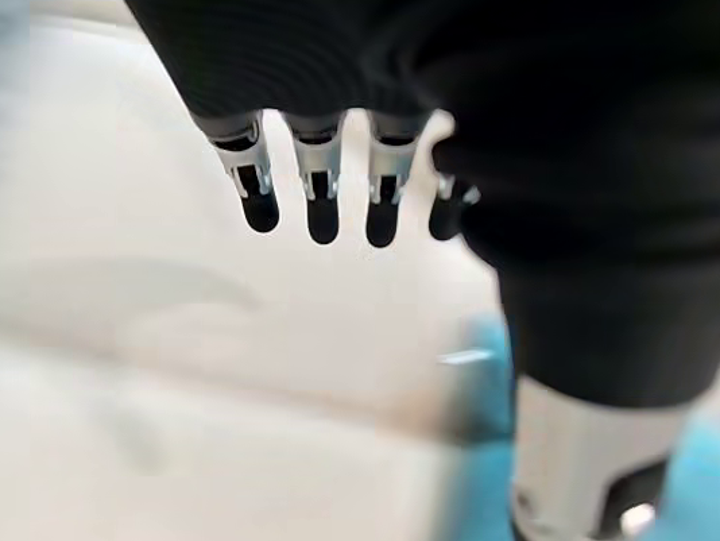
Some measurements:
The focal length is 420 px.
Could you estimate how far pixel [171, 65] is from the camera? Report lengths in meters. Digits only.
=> 0.079
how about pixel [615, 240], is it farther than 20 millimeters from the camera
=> Yes
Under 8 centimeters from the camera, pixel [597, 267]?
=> Yes
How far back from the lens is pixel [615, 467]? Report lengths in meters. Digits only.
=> 0.059
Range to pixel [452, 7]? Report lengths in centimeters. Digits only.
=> 4.9
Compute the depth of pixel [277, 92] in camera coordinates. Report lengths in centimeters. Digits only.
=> 7.9
